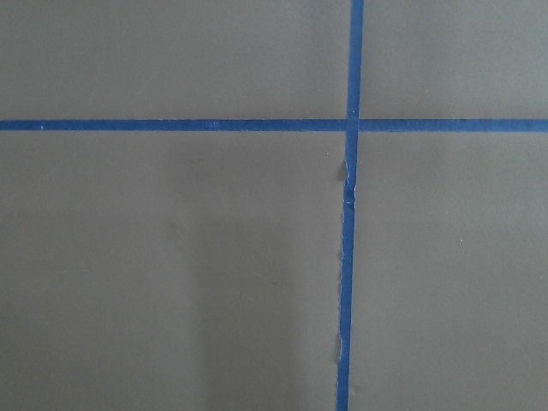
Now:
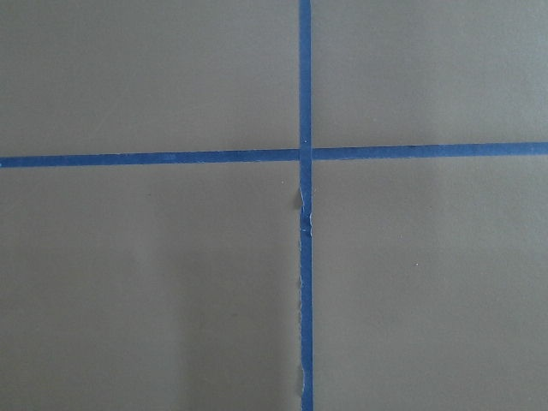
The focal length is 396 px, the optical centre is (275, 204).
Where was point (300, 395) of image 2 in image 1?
[337, 362]
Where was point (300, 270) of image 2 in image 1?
[342, 241]
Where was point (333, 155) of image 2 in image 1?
[381, 126]
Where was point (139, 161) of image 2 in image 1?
[181, 127]
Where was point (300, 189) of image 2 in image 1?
[345, 161]
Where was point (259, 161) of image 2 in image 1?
[305, 131]
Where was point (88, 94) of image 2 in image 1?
[130, 57]
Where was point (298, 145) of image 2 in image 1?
[345, 116]
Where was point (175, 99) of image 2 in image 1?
[220, 64]
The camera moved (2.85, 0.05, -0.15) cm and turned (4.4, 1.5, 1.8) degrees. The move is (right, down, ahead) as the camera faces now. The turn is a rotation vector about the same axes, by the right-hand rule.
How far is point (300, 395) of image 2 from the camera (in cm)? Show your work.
In image 1: (337, 362)
Lens distortion: small
With the camera's turn undone = (337, 362) rotated by (-4.4, -1.5, -1.8) degrees = (334, 396)
Disparity in x = 334 − 300 = 34 px
Pixels from centre = 334 − 275 = 59 px
Depth = (focal length × move right − pixels from centre × move ahead) ÷ disparity = (396 × 2.85 − 59 × (-0.15)) ÷ 34 = (1128.6 − (-8.85)) ÷ 34 = 1137.45 ÷ 34 = 33.5 cm
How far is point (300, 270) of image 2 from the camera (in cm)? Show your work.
In image 1: (342, 241)
Lens distortion: small
With the camera's turn undone = (342, 241) rotated by (-4.4, -1.5, -1.8) degrees = (334, 270)
Disparity in x = 334 − 300 = 34 px
Pixels from centre = 334 − 275 = 59 px
Depth = (focal length × move right − pixels from centre × move ahead) ÷ disparity = (396 × 2.85 − 59 × (-0.15)) ÷ 34 = (1128.6 − (-8.85)) ÷ 34 = 1137.45 ÷ 34 = 33.5 cm
